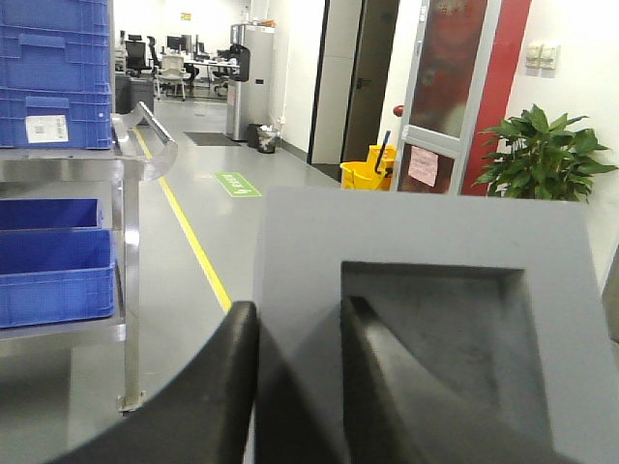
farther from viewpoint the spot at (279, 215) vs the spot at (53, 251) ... The spot at (53, 251)
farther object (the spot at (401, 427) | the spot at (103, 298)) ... The spot at (103, 298)
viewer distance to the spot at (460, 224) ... 13.2 cm
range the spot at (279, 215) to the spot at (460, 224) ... 5.1 cm
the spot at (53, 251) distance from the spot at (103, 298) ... 33.5 cm
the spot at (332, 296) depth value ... 11.8 cm
